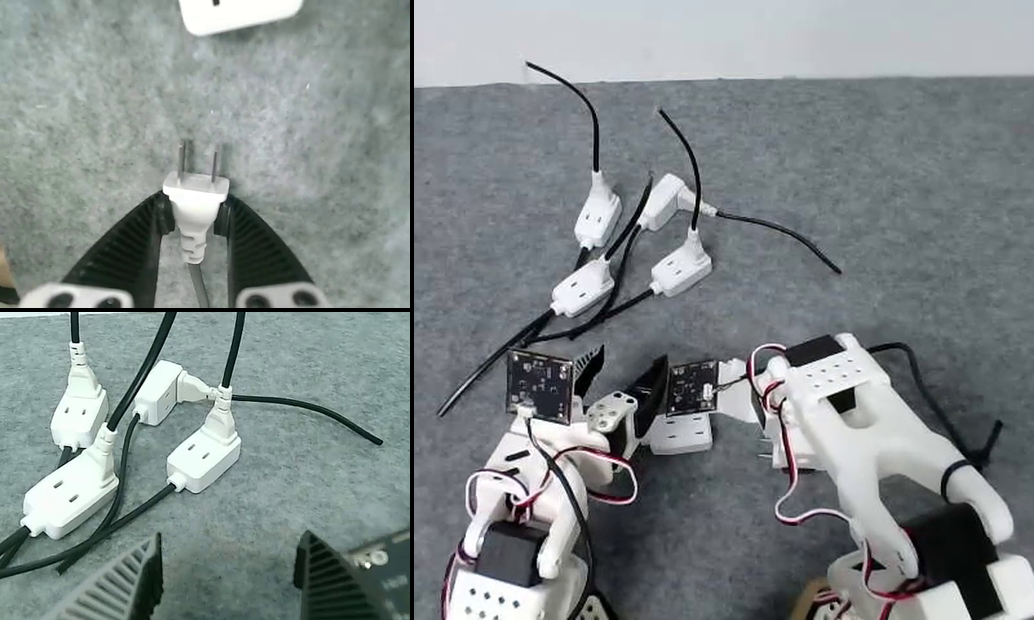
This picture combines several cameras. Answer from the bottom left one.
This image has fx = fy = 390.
What's the straight distance from the plug near <221, 417> over to the surface at <145, 411>? I get 52 mm.
What's the z-distance of the plug near <221, 417> from the camera? Somewhere near 213 mm.
How far off is the surface at <26, 499> from whoever took this picture? It's about 185 mm away.
please estimate depth for the surface at <82, 591> Its depth is about 94 mm.
Distance of the surface at <327, 441> relative to the surface at <253, 389>? My estimate is 60 mm.
What depth would a depth sensor at the camera report for the surface at <145, 411>? About 238 mm.
How far away from the viewer does the surface at <328, 315> sit? Maybe 330 mm.
How far away does the surface at <253, 389> sit from the point where this was shot? It's 265 mm away.
